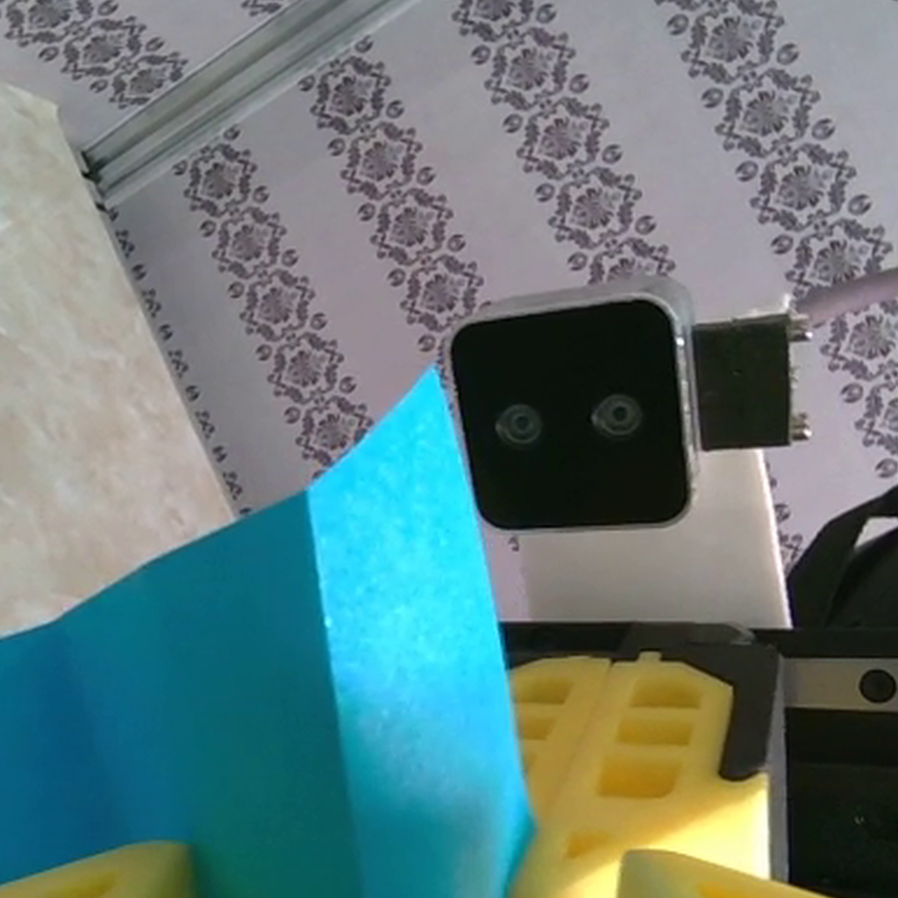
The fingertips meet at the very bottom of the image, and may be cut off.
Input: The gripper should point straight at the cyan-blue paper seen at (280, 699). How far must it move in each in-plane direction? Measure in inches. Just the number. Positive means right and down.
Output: (-0.4, -1.0)
